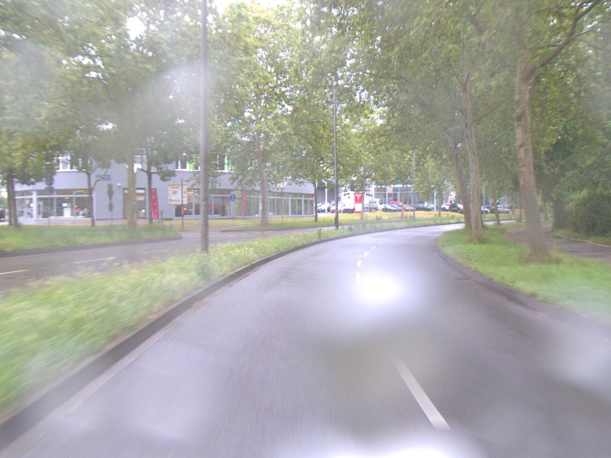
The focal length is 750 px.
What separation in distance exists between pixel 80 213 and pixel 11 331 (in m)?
71.8

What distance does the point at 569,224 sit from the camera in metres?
49.8

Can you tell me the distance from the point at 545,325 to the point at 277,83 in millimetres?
58089

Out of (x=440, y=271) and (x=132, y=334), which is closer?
(x=132, y=334)

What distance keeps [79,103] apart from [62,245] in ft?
32.3

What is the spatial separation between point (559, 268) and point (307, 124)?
145 feet

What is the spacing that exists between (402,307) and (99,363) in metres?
7.19

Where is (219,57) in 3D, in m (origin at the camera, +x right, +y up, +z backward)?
(-4.40, 8.36, -38.05)

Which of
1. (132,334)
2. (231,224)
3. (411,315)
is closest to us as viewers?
(132,334)

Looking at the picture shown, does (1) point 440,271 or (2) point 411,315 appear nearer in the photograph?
(2) point 411,315

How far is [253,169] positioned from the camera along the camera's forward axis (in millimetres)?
69720

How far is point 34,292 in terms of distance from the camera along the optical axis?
1019cm

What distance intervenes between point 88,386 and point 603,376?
512 centimetres

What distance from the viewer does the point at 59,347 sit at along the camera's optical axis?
22.7 feet

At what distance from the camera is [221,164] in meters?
65.0

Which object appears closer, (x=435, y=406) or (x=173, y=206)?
(x=435, y=406)

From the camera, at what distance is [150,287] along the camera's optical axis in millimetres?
11918

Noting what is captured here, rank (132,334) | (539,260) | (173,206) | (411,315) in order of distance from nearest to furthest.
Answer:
1. (132,334)
2. (411,315)
3. (539,260)
4. (173,206)

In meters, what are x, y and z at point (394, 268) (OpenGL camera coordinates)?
(2.70, -1.15, -22.81)

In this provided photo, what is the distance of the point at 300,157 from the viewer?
231ft

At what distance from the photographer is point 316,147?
233 ft

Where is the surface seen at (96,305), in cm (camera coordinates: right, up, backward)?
(-264, -92, -943)

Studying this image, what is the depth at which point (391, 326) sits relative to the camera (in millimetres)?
10715
